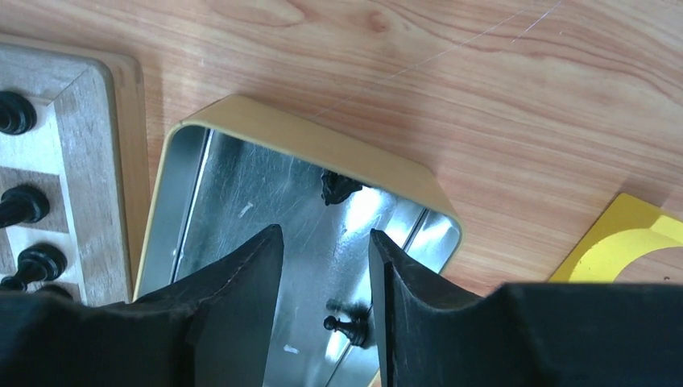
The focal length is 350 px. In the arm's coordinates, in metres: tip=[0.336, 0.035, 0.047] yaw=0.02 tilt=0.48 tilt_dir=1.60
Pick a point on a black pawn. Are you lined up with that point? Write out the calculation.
Black pawn: at (41, 265)
Spot straight below the gripper: (327, 205)
Offset right in the picture: about -0.135 m
Offset up in the picture: about -0.019 m
Picture right, in the arm's axes = (cos(yaw), sin(yaw)) = (cos(0.02), sin(0.02)) = (1.000, 0.020)
Picture up, in the arm's axes = (-sin(yaw), cos(yaw)) = (-0.020, 1.000)
Move = offset right * picture right + offset up * picture up = -0.135 * (1.000, 0.020) + (-0.019) * (-0.020, 1.000) = (-0.135, -0.022) m
New position = tip + move = (0.336, 0.035) + (-0.135, -0.022) = (0.201, 0.013) m
Length of the move = sqrt((-0.135)^2 + (-0.022)^2) = 0.137 m
Lined up (within 0.02 m)? 0.137 >= 0.02, so no
